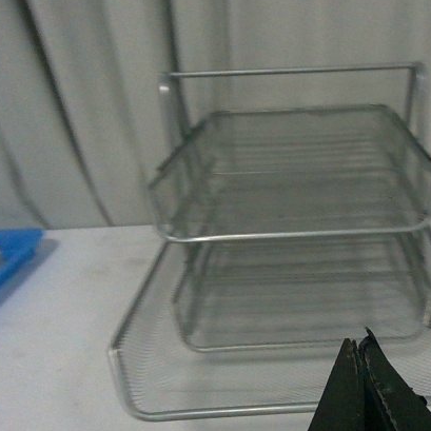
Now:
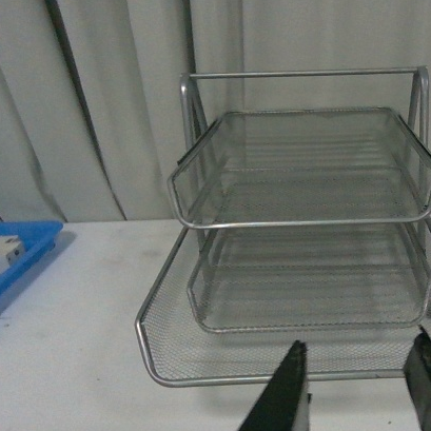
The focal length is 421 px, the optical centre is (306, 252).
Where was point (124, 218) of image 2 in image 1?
[109, 224]
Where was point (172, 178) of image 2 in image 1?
[151, 187]
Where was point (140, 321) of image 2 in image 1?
[114, 348]
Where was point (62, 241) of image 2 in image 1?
[44, 250]
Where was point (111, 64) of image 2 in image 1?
[89, 63]
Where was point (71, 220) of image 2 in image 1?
[53, 227]
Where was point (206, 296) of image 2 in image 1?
[192, 311]
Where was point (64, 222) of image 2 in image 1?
[46, 230]
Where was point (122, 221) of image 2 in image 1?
[107, 227]
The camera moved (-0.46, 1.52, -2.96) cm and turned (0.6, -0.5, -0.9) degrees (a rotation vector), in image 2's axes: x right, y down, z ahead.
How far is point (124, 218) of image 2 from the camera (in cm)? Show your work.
Same point in image 1: (109, 224)
Lens distortion: small
Corrected for the turn = (109, 224) rotated by (-0.6, 0.5, 0.9) degrees = (114, 225)
Disparity in x = 114 - 124 = -10 px
Pixels from centre = 114 - 306 = -192 px
Depth = (focal length * move right - pixels from centre * move ahead) / disparity = (421 * (-0.46) - (-192) * (-2.96)) / (-10) = (-193.66 - 568.32) / (-10) = -761.98 / (-10) = 76.2 cm
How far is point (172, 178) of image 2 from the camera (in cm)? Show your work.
Same point in image 1: (151, 187)
Lens distortion: small
Corrected for the turn = (151, 187) rotated by (-0.6, 0.5, 0.9) degrees = (156, 189)
Disparity in x = 156 - 172 = -16 px
Pixels from centre = 156 - 306 = -150 px
Depth = (focal length * move right - pixels from centre * move ahead) / disparity = (421 * (-0.46) - (-150) * (-2.96)) / (-16) = (-193.66 - 444) / (-16) = -637.66 / (-16) = 39.9 cm
